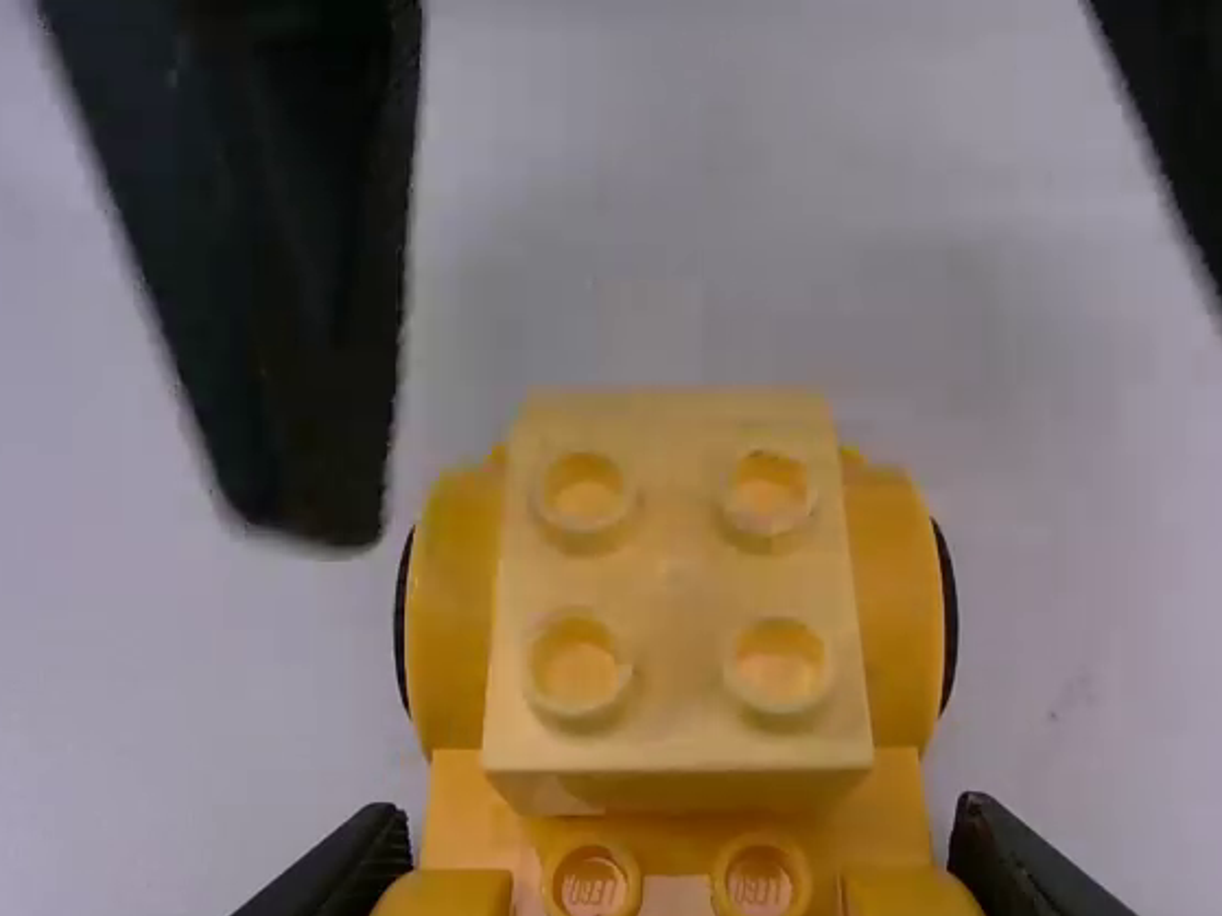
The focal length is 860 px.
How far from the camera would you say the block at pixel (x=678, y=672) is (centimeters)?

7.3 cm

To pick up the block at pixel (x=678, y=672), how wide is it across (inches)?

1.3 in

